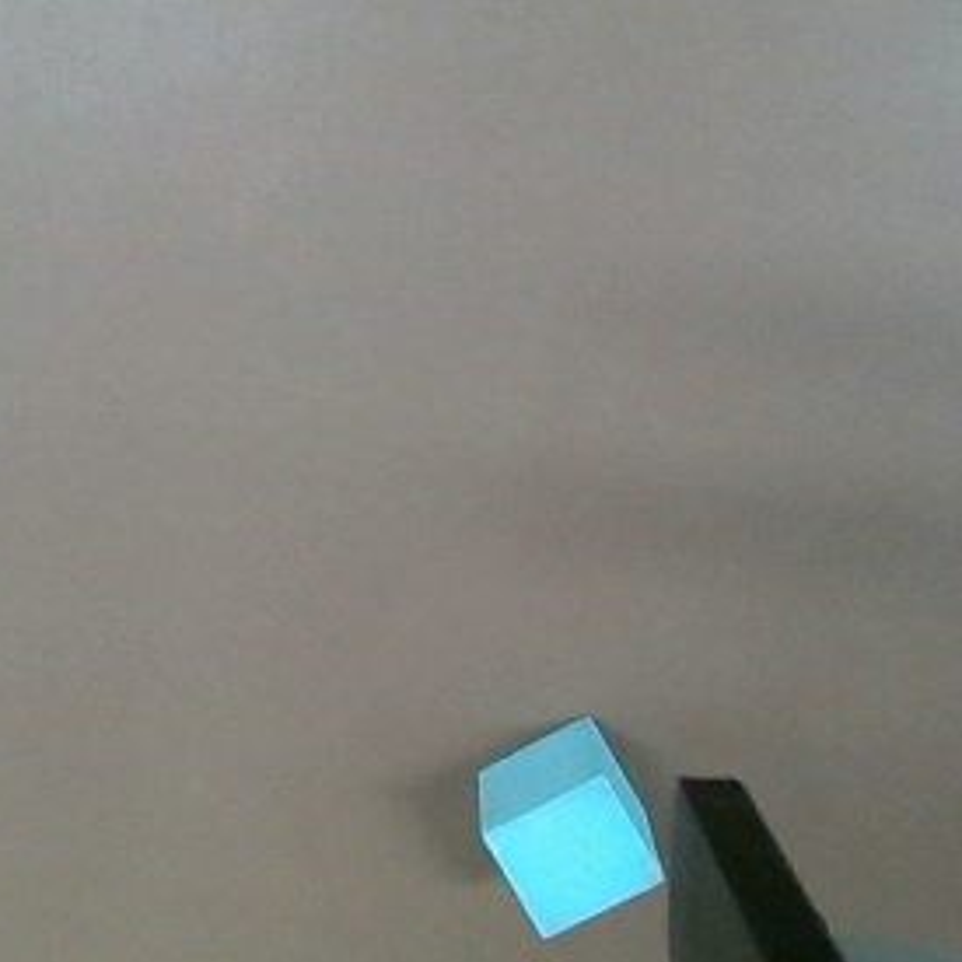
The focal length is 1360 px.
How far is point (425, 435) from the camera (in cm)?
62.8
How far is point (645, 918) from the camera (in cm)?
66.4
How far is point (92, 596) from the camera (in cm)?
64.9
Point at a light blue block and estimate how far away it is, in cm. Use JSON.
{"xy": [568, 827], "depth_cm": 58.9}
